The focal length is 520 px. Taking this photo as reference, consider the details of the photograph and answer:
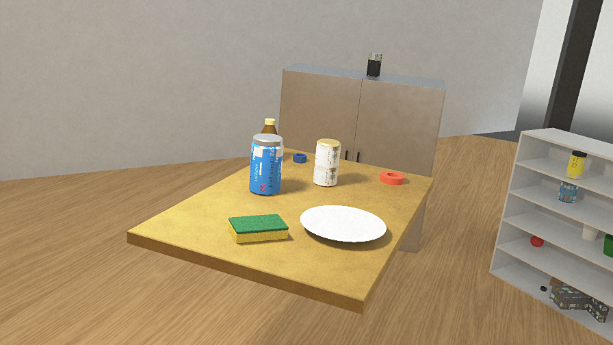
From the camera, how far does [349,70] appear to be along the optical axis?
2782mm

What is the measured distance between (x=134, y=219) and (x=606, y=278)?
2333 millimetres

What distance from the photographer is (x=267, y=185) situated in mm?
1322

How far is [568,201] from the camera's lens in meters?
2.39

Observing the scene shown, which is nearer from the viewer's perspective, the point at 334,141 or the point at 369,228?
the point at 369,228

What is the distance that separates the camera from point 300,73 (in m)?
2.59

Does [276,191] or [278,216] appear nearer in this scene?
[278,216]

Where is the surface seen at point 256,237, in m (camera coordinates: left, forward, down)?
(0.103, 1.085, 0.135)

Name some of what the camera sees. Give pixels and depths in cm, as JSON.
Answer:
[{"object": "can", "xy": [326, 162], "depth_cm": 141.1}, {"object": "plate", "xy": [343, 223], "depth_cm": 120.8}, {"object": "jar", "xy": [266, 164], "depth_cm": 130.3}, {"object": "sponge", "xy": [257, 228], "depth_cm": 108.8}]

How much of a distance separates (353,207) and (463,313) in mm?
1247

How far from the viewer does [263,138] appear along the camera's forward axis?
1305 mm

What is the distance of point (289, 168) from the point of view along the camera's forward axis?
1566mm

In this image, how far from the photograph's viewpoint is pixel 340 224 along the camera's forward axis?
3.936ft

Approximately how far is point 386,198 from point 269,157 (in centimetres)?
33.6

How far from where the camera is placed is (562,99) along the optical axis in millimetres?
2514

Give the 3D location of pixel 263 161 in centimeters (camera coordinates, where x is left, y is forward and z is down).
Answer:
(10.6, 130.1, -2.6)

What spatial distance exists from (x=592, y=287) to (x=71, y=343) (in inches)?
82.58

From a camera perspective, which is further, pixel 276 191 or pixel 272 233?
pixel 276 191
